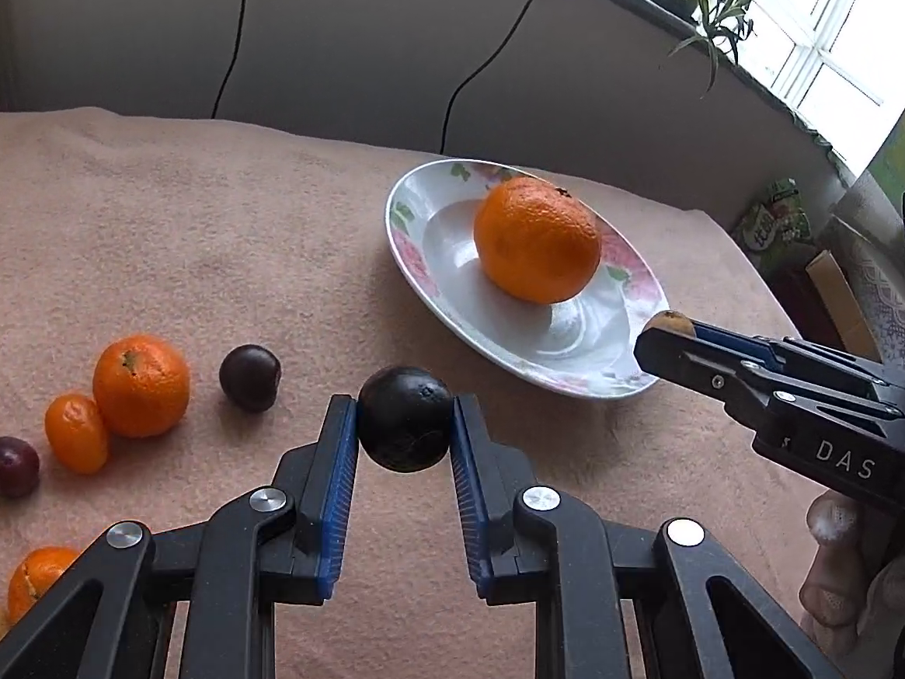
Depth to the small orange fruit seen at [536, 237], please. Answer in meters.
0.230
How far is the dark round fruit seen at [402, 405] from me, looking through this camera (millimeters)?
108
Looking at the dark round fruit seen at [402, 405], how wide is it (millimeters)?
23
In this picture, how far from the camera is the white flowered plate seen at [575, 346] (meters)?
0.252
